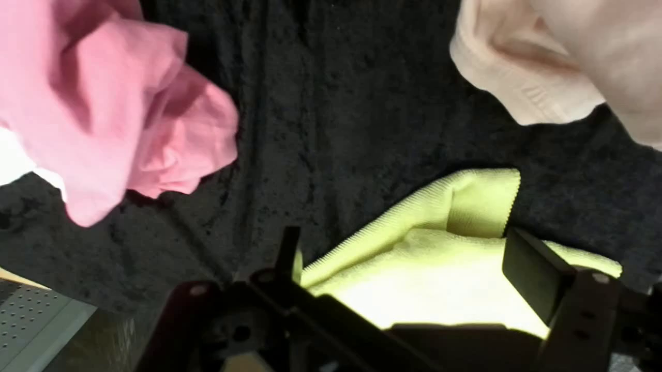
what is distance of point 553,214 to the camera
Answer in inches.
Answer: 9.7 in
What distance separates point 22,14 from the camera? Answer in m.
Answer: 0.169 m
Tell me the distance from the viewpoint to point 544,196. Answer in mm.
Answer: 242 mm
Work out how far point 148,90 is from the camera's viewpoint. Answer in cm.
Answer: 18.7 cm
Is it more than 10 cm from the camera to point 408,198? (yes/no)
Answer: Yes
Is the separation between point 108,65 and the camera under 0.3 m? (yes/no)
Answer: Yes
